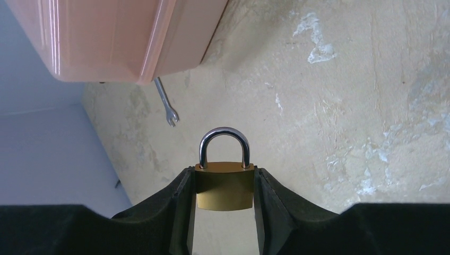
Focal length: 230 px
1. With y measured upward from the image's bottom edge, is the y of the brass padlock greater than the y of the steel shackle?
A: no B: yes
A: no
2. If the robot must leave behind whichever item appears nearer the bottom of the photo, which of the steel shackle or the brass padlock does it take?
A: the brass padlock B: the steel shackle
B: the steel shackle
